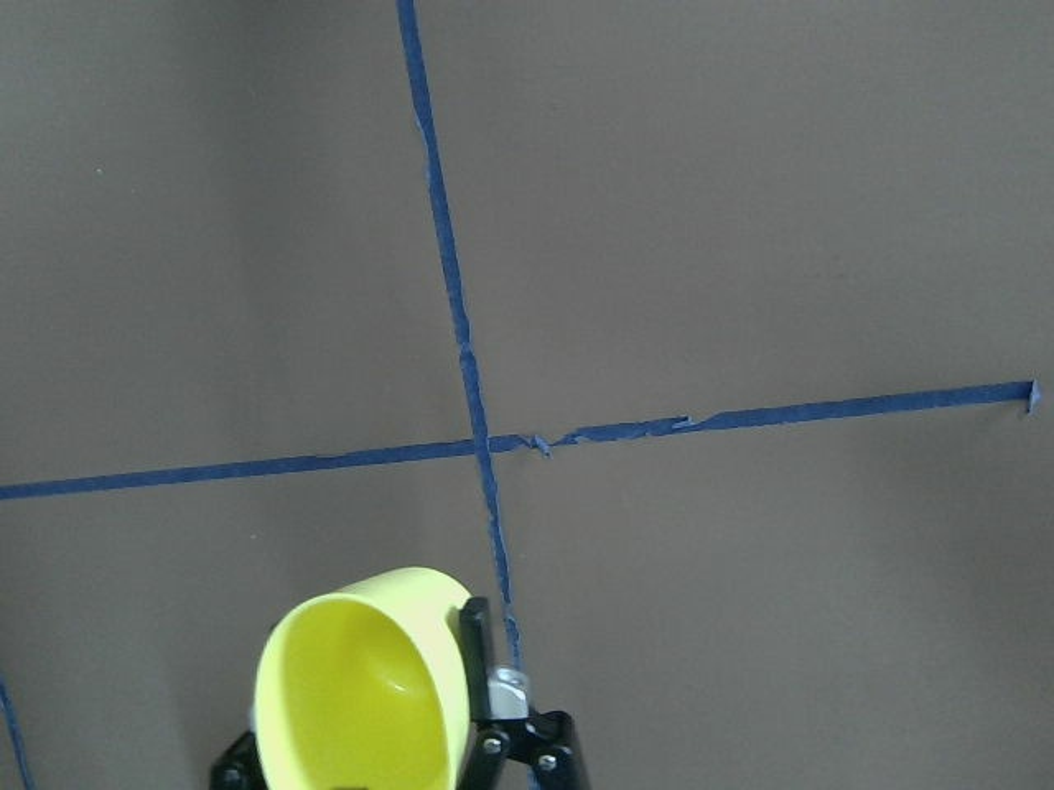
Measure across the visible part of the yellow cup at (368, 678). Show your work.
Actual size ≈ 7.5 cm
Opposite edges: (257, 678), (463, 678)
Size in pixels = 463 − 257 = 206 px
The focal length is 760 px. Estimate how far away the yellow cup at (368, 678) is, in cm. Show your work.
Depth = focal length × actual size / size in pixels = 760 × 7.5 / 206 = 27.7 cm
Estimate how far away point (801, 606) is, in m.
0.449
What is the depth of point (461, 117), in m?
0.430
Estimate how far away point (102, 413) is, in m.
0.506
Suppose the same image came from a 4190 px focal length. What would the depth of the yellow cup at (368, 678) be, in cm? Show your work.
Depth = focal length × actual size / size in pixels = 4190 × 7.5 / 206 = 152.5 cm
